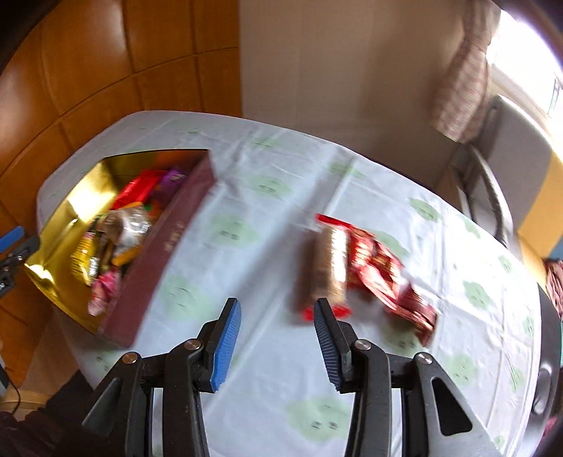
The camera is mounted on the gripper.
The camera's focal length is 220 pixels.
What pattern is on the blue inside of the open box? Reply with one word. Gold, not blue.
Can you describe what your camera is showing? Black gripper fingers with blue tips reach over a table with a pale patterned cloth, where a few red-wrapped packets lie to the right of an open box holding more colourful packets.
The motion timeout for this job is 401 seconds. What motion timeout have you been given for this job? The motion timeout is 401 seconds.
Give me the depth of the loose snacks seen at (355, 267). Approx. 0.208 m.
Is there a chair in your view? Yes, there is a chair on the right side.
